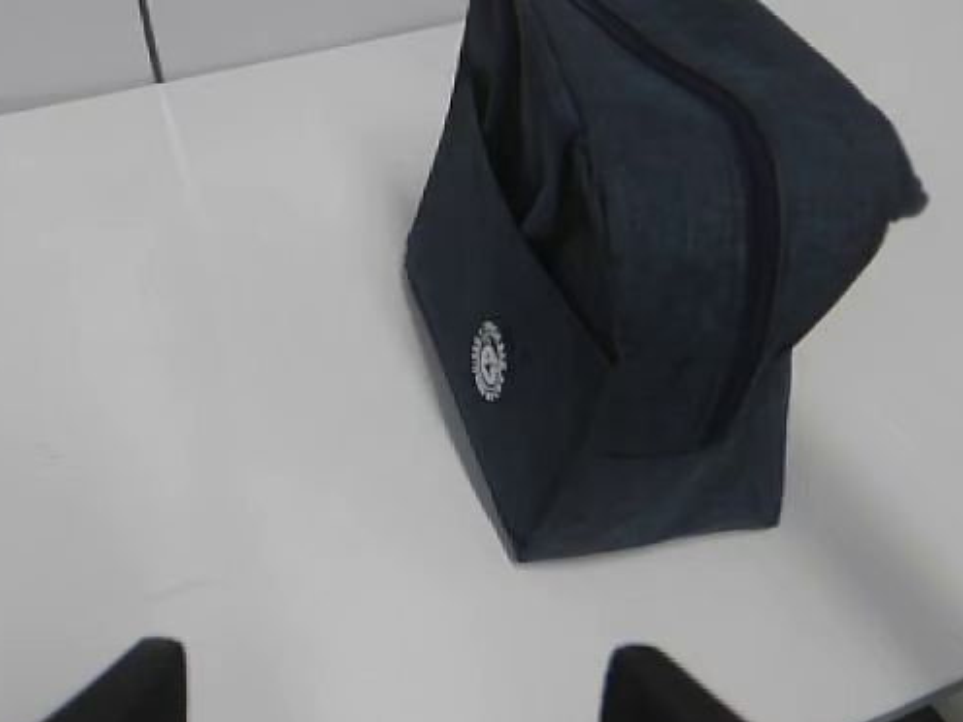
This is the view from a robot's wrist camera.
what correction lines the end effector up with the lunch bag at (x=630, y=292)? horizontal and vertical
Right 3.1 inches; up 0.2 inches
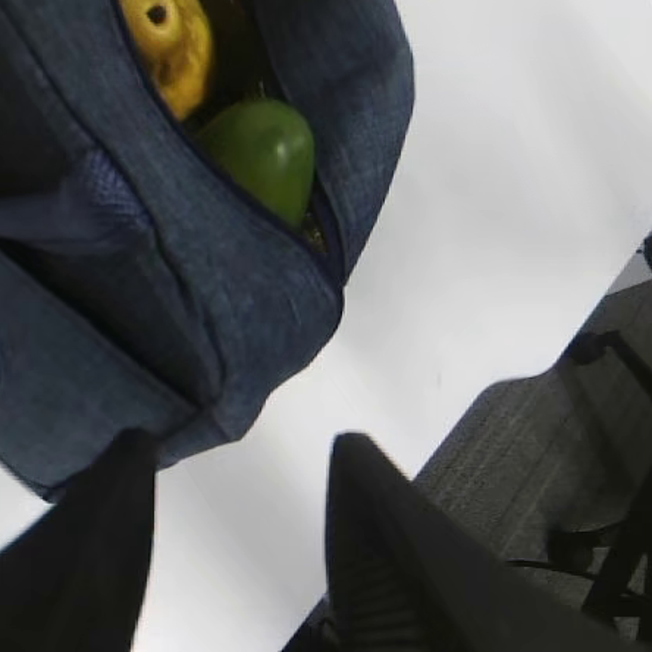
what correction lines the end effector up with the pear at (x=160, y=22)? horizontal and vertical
Left 0.9 inches; up 2.6 inches
